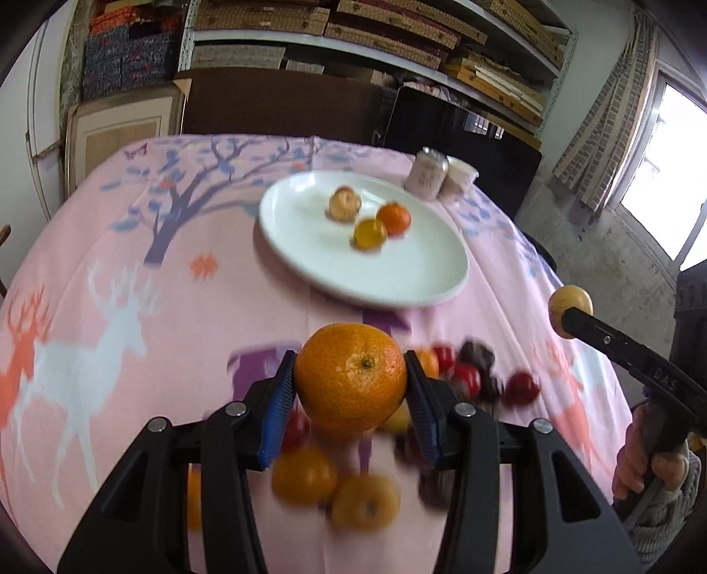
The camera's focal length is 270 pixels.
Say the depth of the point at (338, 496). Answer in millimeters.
Estimated at 127 mm.

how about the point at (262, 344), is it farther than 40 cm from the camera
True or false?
False

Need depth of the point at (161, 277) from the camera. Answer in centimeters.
Close to 21.7 cm.

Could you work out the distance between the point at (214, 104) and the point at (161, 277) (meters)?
Roughly 1.008 m.

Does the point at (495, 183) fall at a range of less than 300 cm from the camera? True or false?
True

